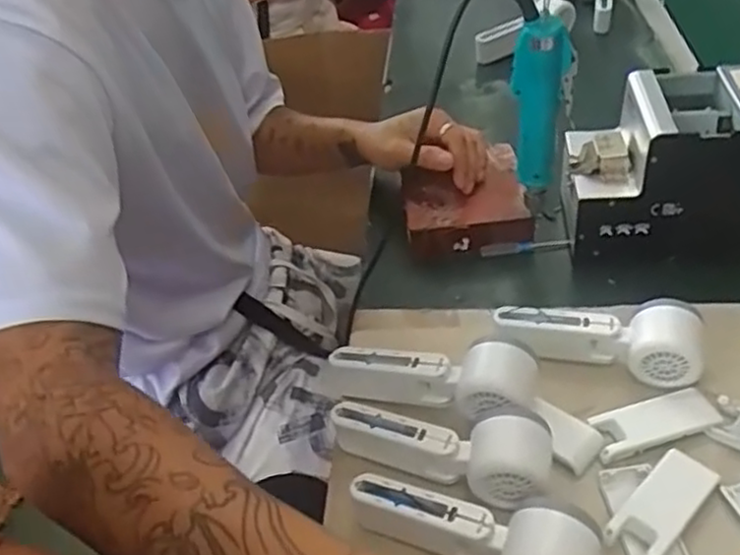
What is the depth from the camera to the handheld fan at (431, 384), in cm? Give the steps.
Opposite edges: (325, 382), (537, 371)
True size across the view ≈ 16.9 cm
Size in pixels = √((537 − 325)² + (382 − 371)²) = 212 px
Focal length ≈ 710 px
Depth = focal length × true size ÷ size in pixels = 710 × 16.9 ÷ 212 = 56.6 cm
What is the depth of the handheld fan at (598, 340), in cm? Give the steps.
Opposite edges: (498, 330), (703, 330)
True size across the view ≈ 17.4 cm
Size in pixels = 703 − 498 = 205 px
Depth = focal length × true size ÷ size in pixels = 710 × 17.4 ÷ 205 = 60.3 cm
